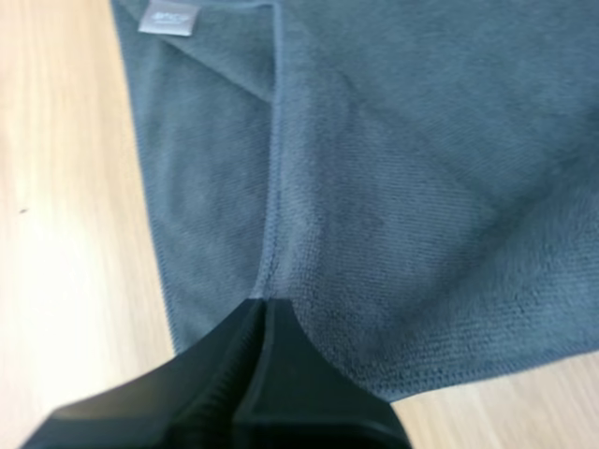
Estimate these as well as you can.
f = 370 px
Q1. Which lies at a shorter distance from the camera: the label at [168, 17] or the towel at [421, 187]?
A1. The towel

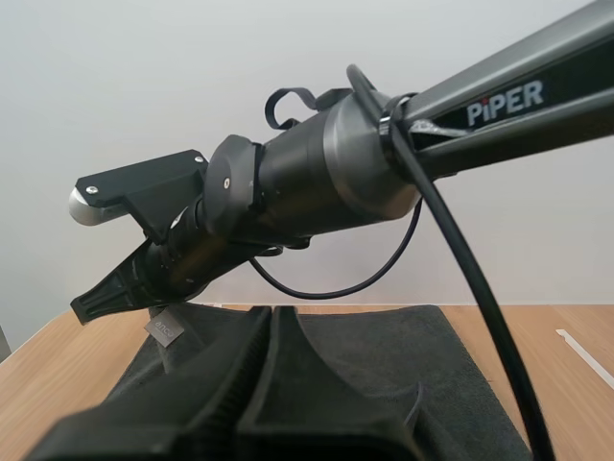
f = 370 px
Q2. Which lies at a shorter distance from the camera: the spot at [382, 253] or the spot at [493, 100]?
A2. The spot at [493, 100]

